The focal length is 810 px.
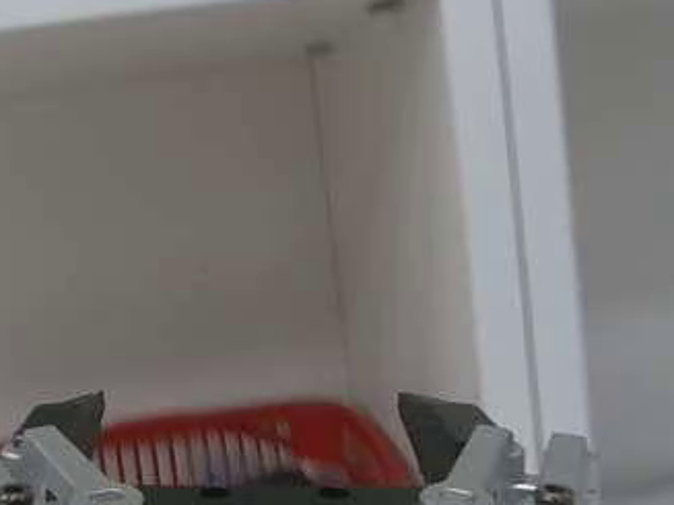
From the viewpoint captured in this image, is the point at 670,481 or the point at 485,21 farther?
the point at 670,481

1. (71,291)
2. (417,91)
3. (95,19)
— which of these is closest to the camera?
(95,19)

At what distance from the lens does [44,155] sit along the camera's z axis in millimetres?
471

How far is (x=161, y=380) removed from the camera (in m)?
0.504

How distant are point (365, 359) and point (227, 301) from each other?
0.319 ft

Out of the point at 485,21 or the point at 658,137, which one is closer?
the point at 485,21

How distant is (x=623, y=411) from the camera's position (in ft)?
1.897

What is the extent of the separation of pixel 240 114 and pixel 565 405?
0.277 metres

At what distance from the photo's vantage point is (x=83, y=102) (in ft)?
1.548

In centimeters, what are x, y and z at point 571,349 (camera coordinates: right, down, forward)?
(8.1, 3.4, 29.7)

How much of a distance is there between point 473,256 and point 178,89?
26.3 centimetres

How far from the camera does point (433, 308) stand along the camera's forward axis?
335mm

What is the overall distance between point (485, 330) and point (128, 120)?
281mm

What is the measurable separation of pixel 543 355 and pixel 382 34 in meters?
0.147

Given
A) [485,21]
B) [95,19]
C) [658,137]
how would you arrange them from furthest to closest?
[658,137] > [485,21] > [95,19]

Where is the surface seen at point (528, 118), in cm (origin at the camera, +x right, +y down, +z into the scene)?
(6.4, -4.5, 28.4)

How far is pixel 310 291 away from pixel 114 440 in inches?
6.07

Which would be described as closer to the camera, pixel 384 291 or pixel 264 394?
pixel 384 291

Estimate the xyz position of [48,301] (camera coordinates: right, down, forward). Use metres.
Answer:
(-0.179, 0.031, 0.482)

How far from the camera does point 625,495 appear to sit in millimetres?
570

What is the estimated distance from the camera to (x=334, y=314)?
1.718 feet

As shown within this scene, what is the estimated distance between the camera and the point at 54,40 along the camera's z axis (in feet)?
0.910

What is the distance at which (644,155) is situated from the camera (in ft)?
1.825
